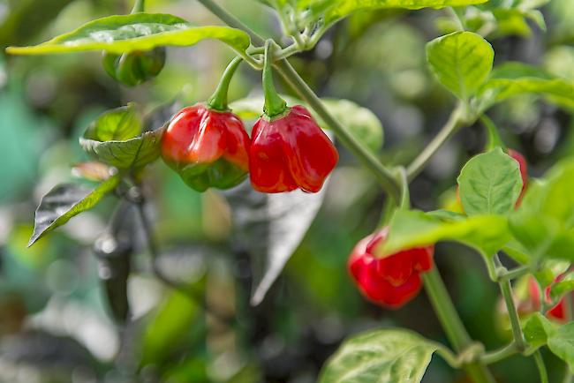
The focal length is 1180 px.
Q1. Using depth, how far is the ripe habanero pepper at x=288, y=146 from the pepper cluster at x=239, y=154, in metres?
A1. Approx. 0.025 metres.

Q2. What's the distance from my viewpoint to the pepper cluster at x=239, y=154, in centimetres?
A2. Approx. 50.5 centimetres.

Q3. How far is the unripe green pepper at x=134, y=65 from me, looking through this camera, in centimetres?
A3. Approx. 54.4 centimetres.

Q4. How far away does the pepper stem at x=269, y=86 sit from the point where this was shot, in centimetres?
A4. Approx. 48.2 centimetres.

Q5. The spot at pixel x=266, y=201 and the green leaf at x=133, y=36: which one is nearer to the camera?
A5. The green leaf at x=133, y=36.

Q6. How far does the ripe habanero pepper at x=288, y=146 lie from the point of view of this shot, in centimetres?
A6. Approx. 49.2 centimetres.

